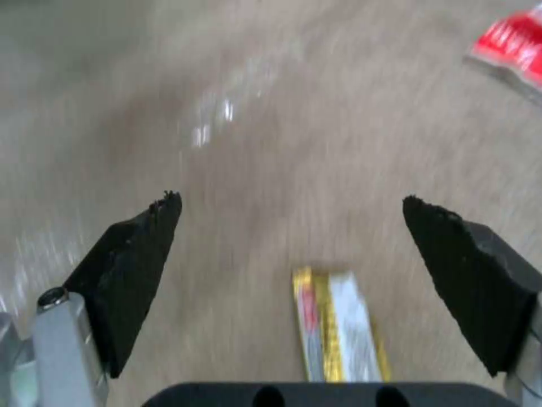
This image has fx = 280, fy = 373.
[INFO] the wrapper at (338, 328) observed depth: 23.0 centimetres.
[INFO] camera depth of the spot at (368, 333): 22.8 centimetres.
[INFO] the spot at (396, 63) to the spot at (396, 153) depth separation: 10.0 centimetres.
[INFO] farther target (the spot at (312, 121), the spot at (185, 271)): The spot at (312, 121).
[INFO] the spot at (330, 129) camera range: 36.7 centimetres.
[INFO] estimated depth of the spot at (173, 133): 34.7 centimetres.
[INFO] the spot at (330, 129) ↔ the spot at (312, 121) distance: 2.6 centimetres.
